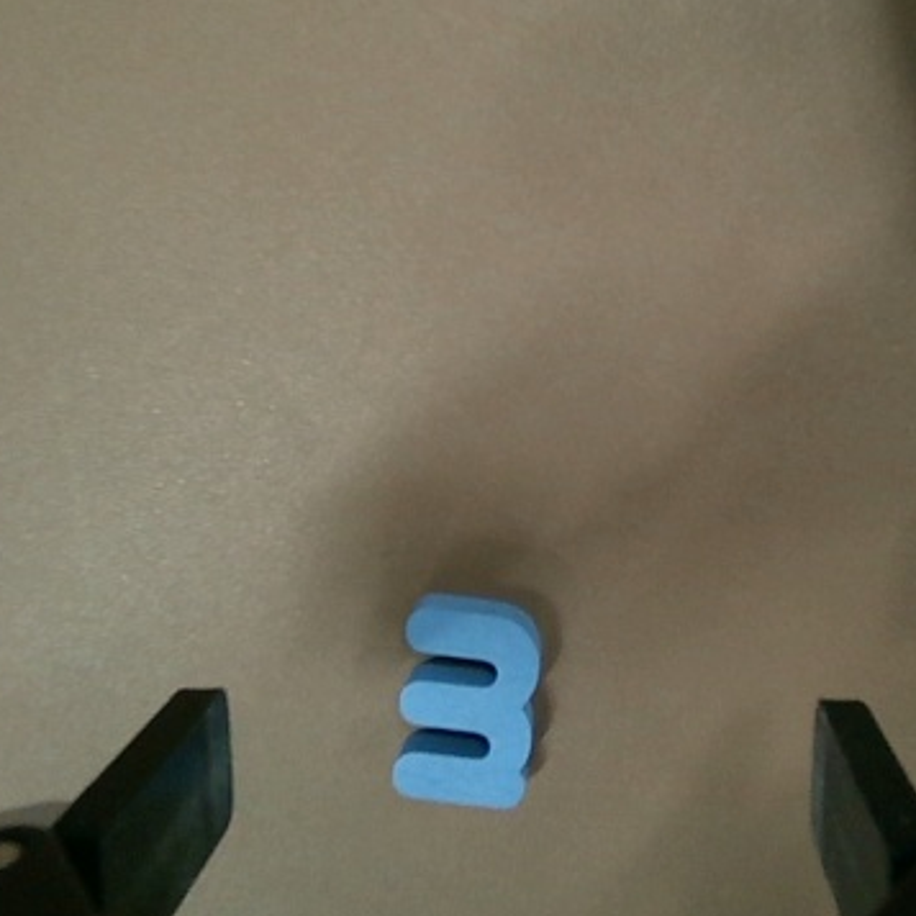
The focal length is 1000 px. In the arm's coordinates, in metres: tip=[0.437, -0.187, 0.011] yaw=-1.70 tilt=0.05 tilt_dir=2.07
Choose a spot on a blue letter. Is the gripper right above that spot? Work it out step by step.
Blue letter: pixel (463, 701)
Going straight down, the gripper lands at: (529, 716)
Offset right in the picture ≈ -0.011 m
Offset up in the picture ≈ 0.003 m
Picture right, in the arm's axes = (cos(yaw), sin(yaw)) = (cos(-1.70), sin(-1.70)) = (-0.129, -0.992)
Picture up, in the arm's axes = (-sin(yaw), cos(yaw)) = (0.992, -0.129)
Move = offset right · picture right + offset up · picture up = -0.011 · (-0.129, -0.992) + 0.003 · (0.992, -0.129) = (0.004, 0.011) m
Target = tip + move = (0.437, -0.187) + (0.004, 0.011) = (0.441, -0.176) m
Length of the move = √(0.004² + 0.011²) = 0.012 m
Lined up (within 0.02 m)? 0.012 < 0.02, so yes
